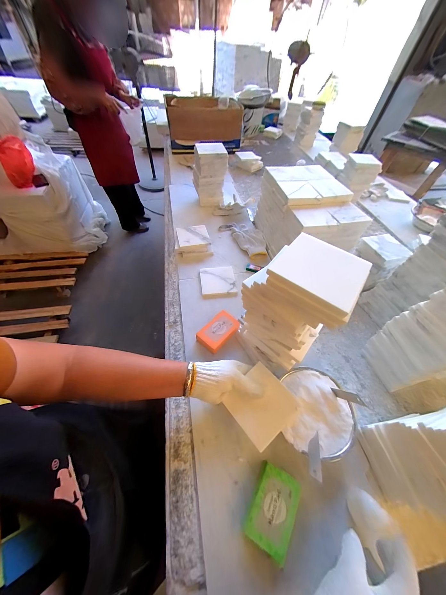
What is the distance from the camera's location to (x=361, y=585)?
23.2cm

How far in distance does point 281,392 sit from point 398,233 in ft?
2.993

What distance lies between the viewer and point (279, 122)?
1.665 m

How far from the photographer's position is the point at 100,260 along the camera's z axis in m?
1.812

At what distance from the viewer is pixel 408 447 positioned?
0.956 ft

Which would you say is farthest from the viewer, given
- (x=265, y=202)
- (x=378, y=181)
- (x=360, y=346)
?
(x=378, y=181)

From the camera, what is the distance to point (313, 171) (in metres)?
0.665

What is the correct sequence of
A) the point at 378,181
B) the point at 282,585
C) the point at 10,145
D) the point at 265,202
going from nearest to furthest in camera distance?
1. the point at 282,585
2. the point at 265,202
3. the point at 378,181
4. the point at 10,145

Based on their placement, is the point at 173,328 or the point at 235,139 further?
the point at 235,139

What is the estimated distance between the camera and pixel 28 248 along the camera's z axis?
1627 mm

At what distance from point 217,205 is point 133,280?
4.343 feet

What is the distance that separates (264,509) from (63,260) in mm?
1980

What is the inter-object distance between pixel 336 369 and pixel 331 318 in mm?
323

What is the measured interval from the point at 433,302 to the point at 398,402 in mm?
234

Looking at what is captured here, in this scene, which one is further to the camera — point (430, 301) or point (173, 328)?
point (173, 328)

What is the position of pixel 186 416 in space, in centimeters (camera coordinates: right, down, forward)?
(-7.2, 23.5, 40.3)

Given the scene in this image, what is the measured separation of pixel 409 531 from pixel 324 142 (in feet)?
6.372

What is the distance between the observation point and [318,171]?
66.8 cm

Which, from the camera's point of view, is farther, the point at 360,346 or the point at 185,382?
the point at 360,346

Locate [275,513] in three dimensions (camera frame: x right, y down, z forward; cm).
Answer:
(7.8, 31.8, 30.1)

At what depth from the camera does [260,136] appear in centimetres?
157.4

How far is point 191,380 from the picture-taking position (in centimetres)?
34.8

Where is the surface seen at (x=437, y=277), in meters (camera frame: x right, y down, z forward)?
(0.462, -0.043, 0.441)
